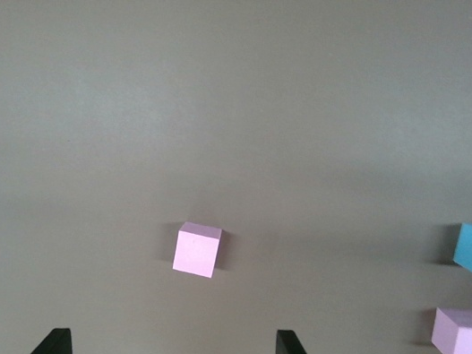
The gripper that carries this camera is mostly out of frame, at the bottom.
Question: By how much, and which way, is the small light pink foam cube at [197, 242] off to the side of the gripper in meters? Just the number. Count right as positive.
Answer: 0.013

